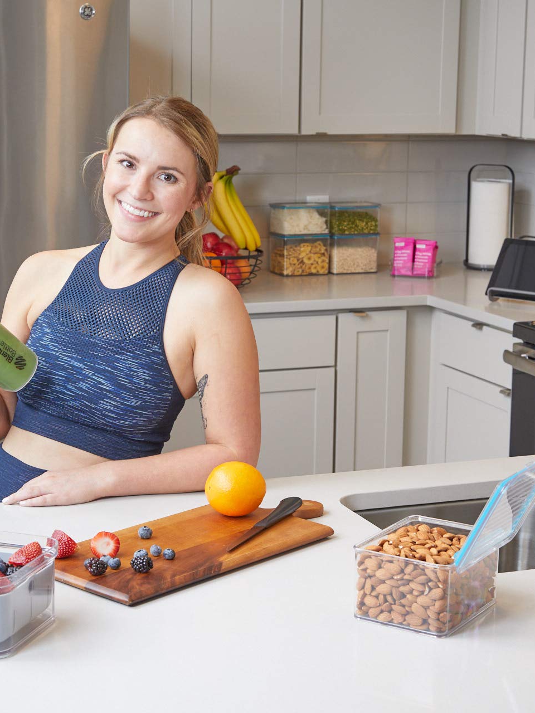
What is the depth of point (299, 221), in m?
3.859
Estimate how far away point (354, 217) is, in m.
3.922
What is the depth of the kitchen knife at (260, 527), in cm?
148.0
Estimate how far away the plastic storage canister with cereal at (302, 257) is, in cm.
387.1
